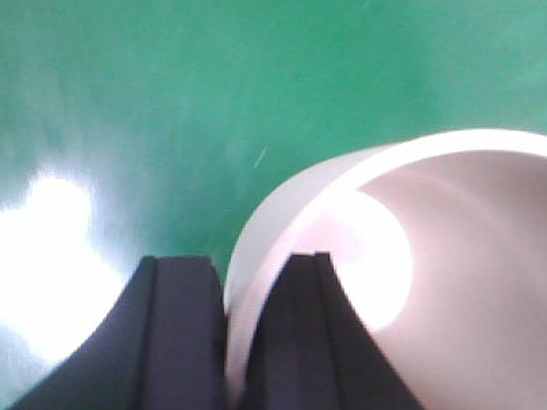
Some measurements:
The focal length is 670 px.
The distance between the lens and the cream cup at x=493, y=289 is 16.0 cm.
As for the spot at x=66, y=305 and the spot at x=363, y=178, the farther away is the spot at x=66, y=305.
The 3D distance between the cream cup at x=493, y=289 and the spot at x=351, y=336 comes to 7.9 cm.
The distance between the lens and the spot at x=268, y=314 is 9.6 cm.
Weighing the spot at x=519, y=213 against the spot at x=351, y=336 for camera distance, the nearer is the spot at x=351, y=336.
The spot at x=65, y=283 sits 26.2 cm from the camera.
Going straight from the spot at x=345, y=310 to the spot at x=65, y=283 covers 18.8 cm.
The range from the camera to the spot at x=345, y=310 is 9.8 cm.
